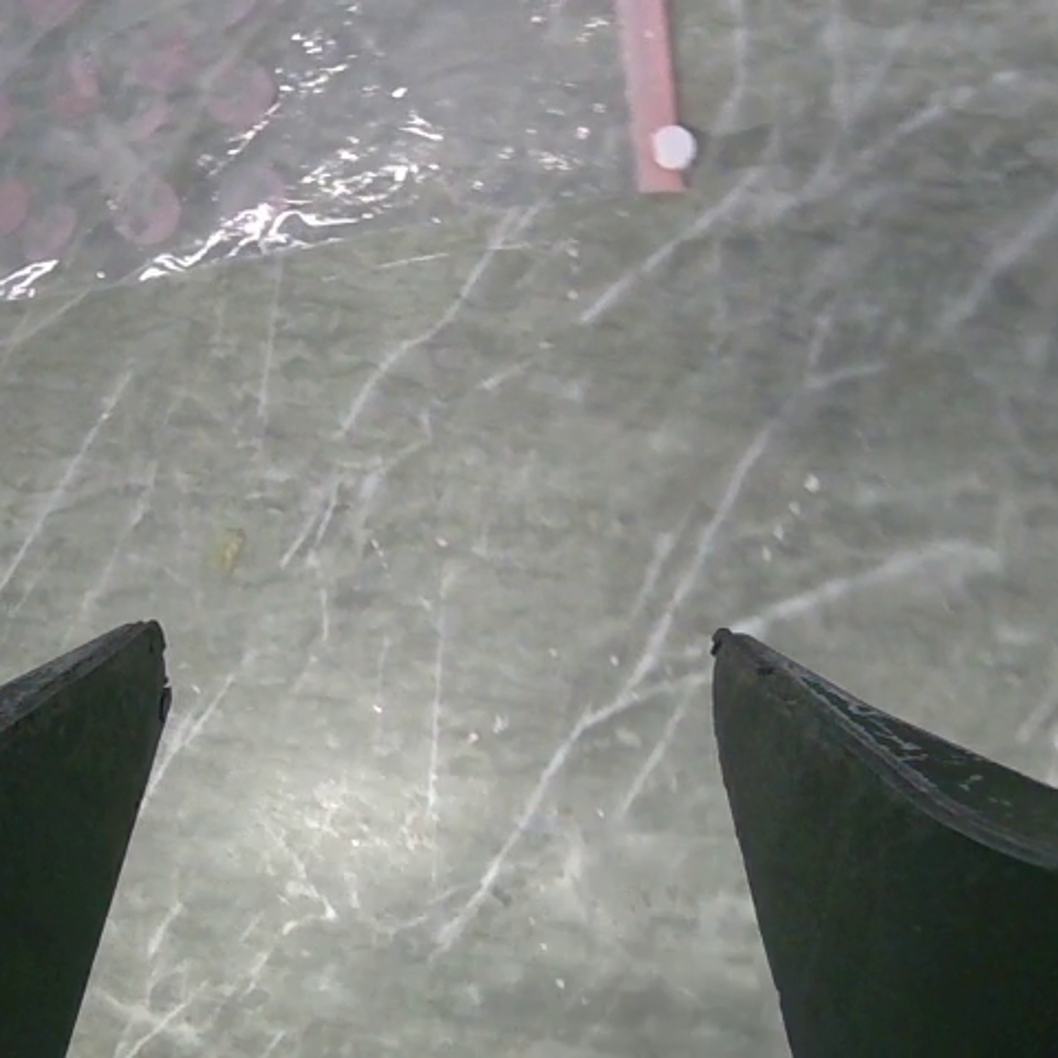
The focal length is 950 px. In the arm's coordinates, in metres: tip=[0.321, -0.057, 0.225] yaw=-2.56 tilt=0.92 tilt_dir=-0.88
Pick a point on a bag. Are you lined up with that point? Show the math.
Bag: pixel (137, 133)
Spot straight below the gripper: (542, 596)
Gap right in the image ~ -0.167 m
Gap up in the image ~ 0.188 m
Image right, in the arm's axes = (cos(yaw), sin(yaw)) = (cos(-2.56), sin(-2.56)) = (-0.836, -0.549)
Image up, in the arm's axes = (-sin(yaw), cos(yaw)) = (0.549, -0.836)
Move = gap right * image right + gap up * image up = -0.167 * (-0.836, -0.549) + 0.188 * (0.549, -0.836) = (0.243, -0.065) m
Target = tip + move = (0.321, -0.057) + (0.243, -0.065) = (0.564, -0.122) m
Length of the move = sqrt(0.243**2 + (-0.065)**2) = 0.252 m
Lined up (within 0.02 m)? 0.252 >= 0.02, so no
